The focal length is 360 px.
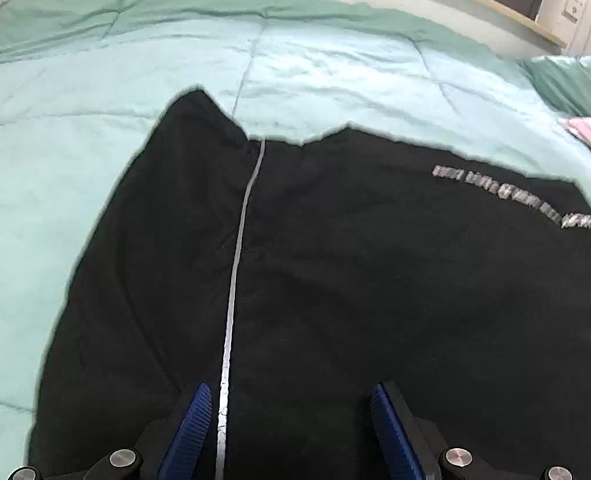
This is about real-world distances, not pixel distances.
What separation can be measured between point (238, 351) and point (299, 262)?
5.0cm

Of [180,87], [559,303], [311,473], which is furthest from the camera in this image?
[180,87]

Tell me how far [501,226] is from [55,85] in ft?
1.983

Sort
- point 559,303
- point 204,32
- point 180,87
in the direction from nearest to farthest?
point 559,303
point 180,87
point 204,32

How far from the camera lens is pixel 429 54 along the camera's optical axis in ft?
2.531

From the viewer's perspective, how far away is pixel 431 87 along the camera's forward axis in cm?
63.0

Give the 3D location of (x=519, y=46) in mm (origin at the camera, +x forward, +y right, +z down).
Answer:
(878, 722, -669)

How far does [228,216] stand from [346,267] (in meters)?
0.065

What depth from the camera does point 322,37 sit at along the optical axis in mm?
701

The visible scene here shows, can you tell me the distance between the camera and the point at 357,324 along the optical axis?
0.140 m

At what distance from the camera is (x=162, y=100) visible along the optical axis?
15.71 inches

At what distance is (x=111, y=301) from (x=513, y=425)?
0.561 ft

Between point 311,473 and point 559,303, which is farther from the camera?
point 559,303

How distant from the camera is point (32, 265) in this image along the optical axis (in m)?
0.210

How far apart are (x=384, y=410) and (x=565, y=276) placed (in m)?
0.154

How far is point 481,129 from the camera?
0.528 meters

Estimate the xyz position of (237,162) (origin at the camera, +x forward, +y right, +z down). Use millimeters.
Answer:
(207, -34, -47)

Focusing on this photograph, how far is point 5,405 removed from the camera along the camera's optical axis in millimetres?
139

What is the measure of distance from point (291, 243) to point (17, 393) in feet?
0.598

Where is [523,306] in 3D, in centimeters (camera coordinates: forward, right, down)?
(14.8, 11.3, 2.9)

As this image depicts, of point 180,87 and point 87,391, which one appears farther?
point 180,87

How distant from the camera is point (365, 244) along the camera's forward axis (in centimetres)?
16.8

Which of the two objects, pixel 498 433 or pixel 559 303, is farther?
pixel 559 303
